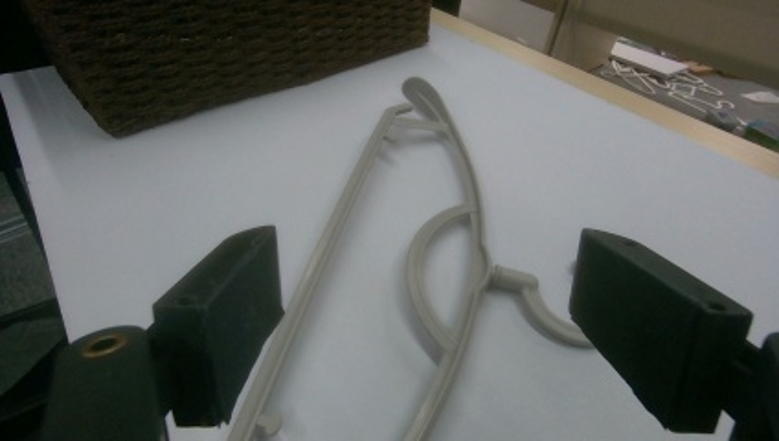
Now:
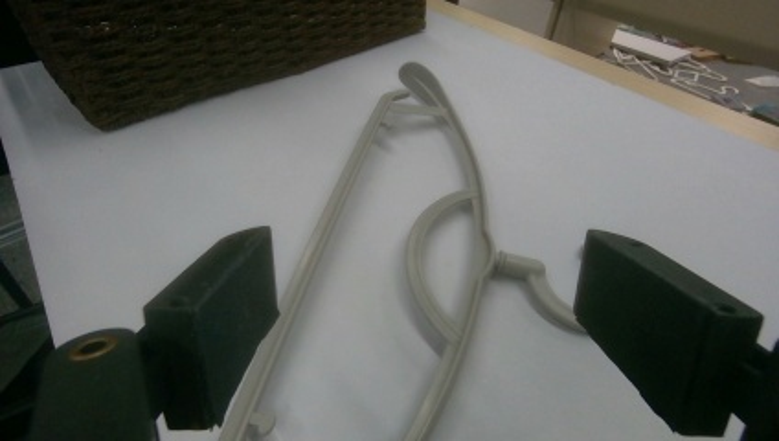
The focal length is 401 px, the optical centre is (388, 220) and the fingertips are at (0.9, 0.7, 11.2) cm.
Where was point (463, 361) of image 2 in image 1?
[460, 370]
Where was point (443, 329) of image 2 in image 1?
[440, 339]
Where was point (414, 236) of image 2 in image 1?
[414, 248]
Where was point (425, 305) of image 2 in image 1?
[423, 316]
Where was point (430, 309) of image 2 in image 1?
[428, 319]
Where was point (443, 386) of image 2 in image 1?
[440, 393]
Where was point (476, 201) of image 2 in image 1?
[474, 215]
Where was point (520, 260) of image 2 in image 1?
[515, 274]
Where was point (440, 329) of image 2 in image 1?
[437, 339]
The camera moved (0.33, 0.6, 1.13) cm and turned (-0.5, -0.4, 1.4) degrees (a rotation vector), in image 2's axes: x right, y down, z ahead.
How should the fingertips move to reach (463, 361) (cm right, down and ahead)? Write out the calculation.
Match in image 1: (460, 370)
Lens distortion: small
Corrected for the turn = (460, 370) rotated by (0.5, 0.4, -1.4) degrees = (466, 364)
Parallax in x = 466 - 463 = 3 px, too small to triangulate
Depth by eye ≈ 19.9 cm
Right of the camera = (x - centre x) * depth / focal length = (463 - 388) * 19.9 / 401 = 3.7 cm
Down from the camera = (y - centre y) * depth / focal length = (361 - 220) * 19.9 / 401 = 7.0 cm
From the fingertips = (right, down, depth) - fingertips = (3.7, 7.0, 19.9) - (0.9, 0.7, 11.2) = (2.8, 6.3, 8.7) cm
Would closing now pinch that exact spot? no
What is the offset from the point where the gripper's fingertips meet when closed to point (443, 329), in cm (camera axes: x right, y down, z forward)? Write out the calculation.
Match in image 1: (440, 339)
Lens distortion: small
Corrected for the turn = (440, 339) rotated by (0.5, 0.4, -1.4) degrees = (446, 334)
Parallax in y = 334 - 329 = 5 px, too small to triangulate
Depth by eye ≈ 20.1 cm
Right of the camera = (x - centre x) * depth / focal length = (443 - 388) * 20.1 / 401 = 2.8 cm
Down from the camera = (y - centre y) * depth / focal length = (329 - 220) * 20.1 / 401 = 5.5 cm
From the fingertips = (right, down, depth) - fingertips = (2.8, 5.5, 20.1) - (0.9, 0.7, 11.2) = (1.9, 4.8, 8.9) cm
Would closing now pinch that exact spot? no
